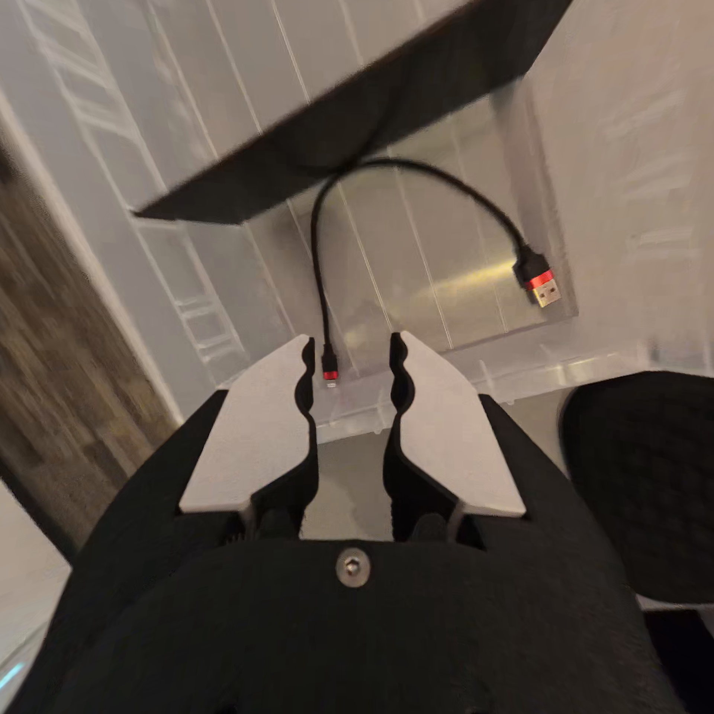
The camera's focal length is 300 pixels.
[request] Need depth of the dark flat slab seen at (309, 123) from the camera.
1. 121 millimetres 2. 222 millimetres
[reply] 1
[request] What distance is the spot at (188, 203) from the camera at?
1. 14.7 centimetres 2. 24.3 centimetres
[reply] 1
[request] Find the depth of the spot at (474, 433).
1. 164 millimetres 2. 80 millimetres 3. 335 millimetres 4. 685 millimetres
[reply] 2
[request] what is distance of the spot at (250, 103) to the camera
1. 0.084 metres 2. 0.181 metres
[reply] 2
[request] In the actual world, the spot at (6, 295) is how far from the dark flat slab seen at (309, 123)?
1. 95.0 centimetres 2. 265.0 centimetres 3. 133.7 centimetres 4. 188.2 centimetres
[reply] 4
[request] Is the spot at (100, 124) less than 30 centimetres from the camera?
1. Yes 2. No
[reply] 1
